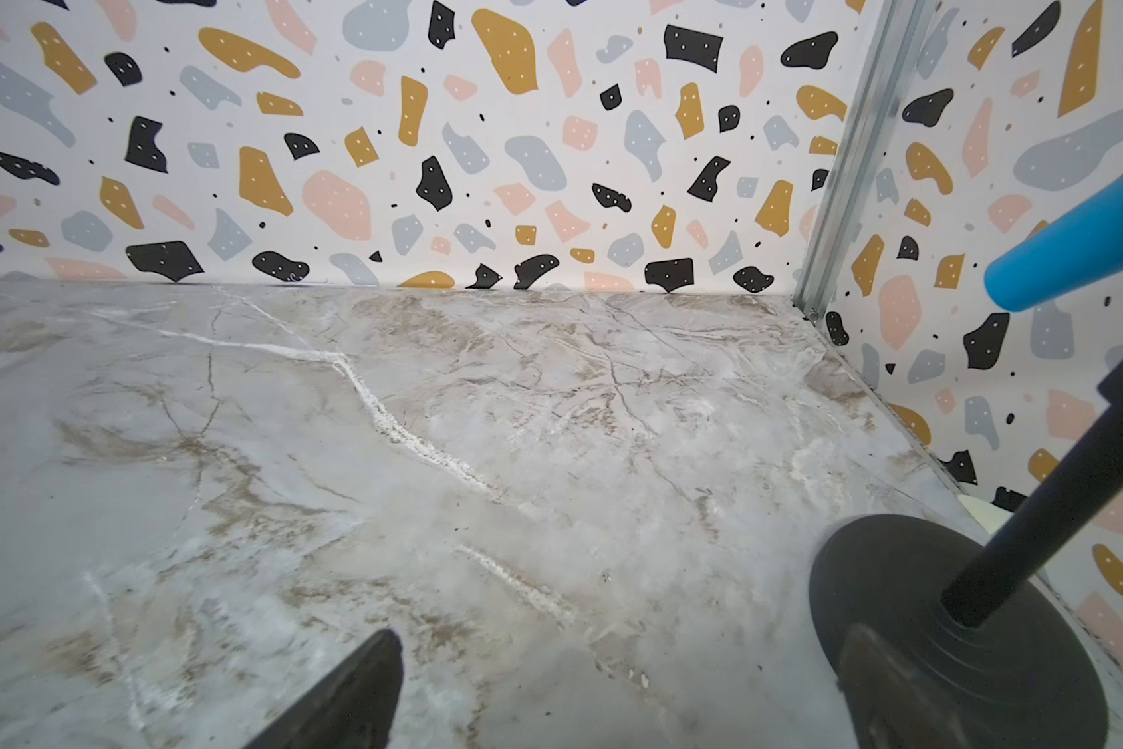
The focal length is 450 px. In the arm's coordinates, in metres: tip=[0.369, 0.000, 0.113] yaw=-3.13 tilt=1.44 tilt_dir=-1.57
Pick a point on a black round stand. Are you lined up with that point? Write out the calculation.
Black round stand: at (1012, 669)
Where the gripper would land if it went straight down: below the picture
Error right in the picture ≈ 0.165 m
Error up in the picture ≈ 0.044 m
Picture right, in the arm's axes = (cos(yaw), sin(yaw)) = (cos(-3.13), sin(-3.13)) = (-1.000, -0.012)
Picture up, in the arm's axes = (-sin(yaw), cos(yaw)) = (0.012, -1.000)
Move = error right × picture right + error up × picture up = 0.165 × (-1.000, -0.012) + 0.044 × (0.012, -1.000) = (-0.164, -0.046) m
Target = tip + move = (0.369, 0.000) + (-0.164, -0.046) = (0.205, -0.046) m
Distance to move = √((-0.164)² + (-0.046)²) = 0.170 m
Lined up (within 0.02 m)? 0.170 ≥ 0.02, so no
